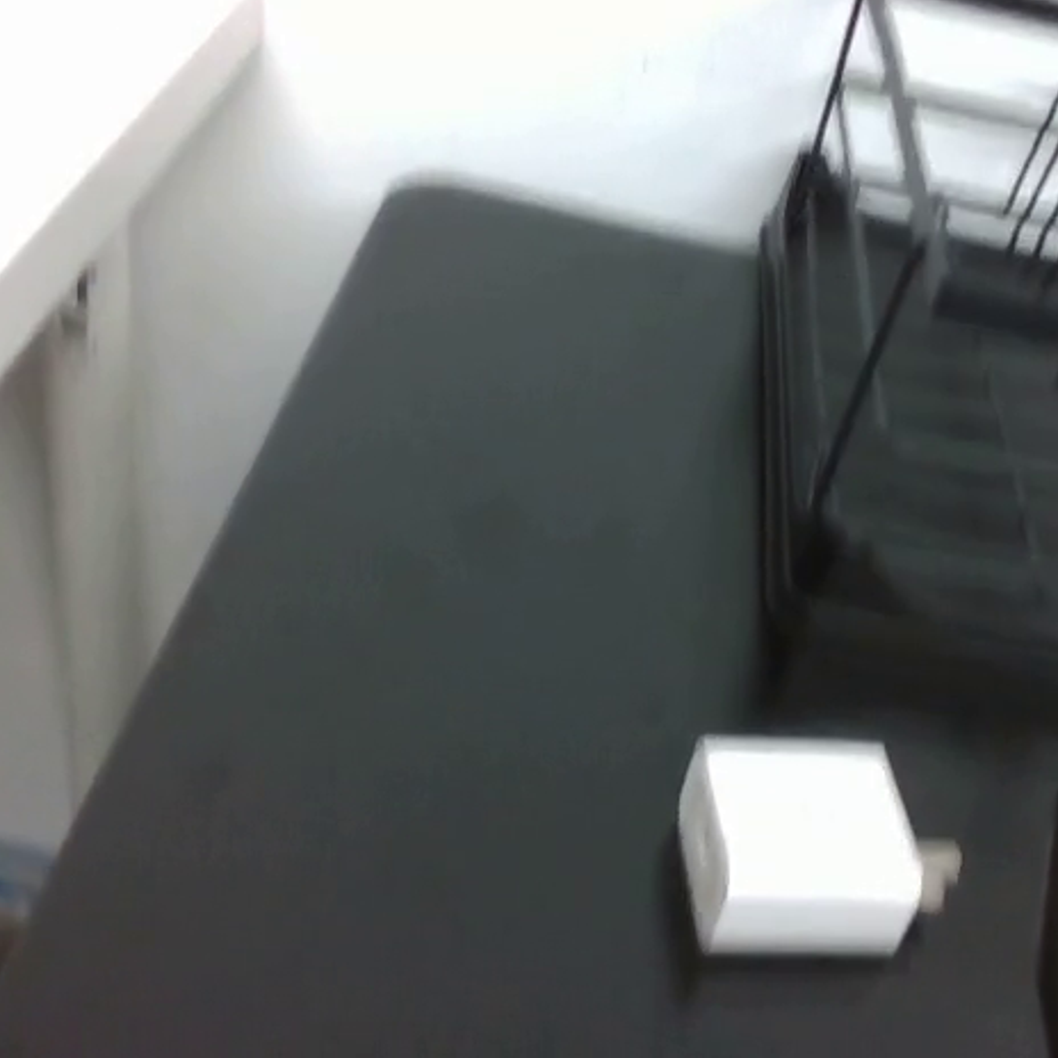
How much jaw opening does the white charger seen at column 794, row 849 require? about 57mm
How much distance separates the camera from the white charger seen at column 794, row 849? about 354mm
